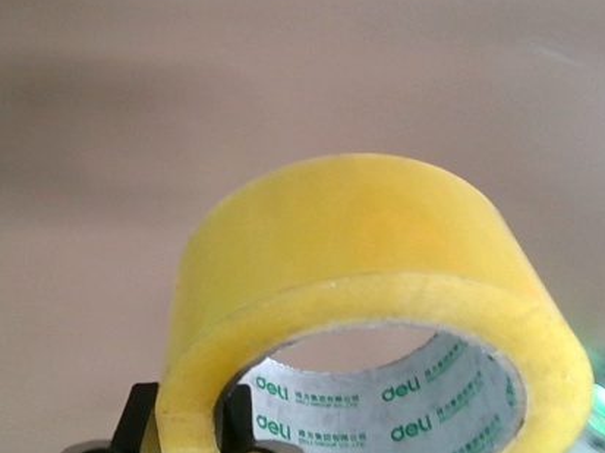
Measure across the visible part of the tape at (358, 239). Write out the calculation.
Actual span ≈ 9.3 cm
Edges: (171, 323), (576, 340)
Apparent span = sqrt((576 - 171)^2 + (340 - 323)^2) = 405 px
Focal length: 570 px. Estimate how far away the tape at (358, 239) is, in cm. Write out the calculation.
Depth = focal length * actual span / apparent span = 570 * 9.3 / 405 = 13.1 cm
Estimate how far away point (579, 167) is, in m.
0.54
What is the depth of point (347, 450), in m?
0.18
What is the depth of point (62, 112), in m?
0.39
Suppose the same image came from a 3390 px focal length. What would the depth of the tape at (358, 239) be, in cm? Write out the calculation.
Depth = focal length * actual span / apparent span = 3390 * 9.3 / 405 = 77.8 cm
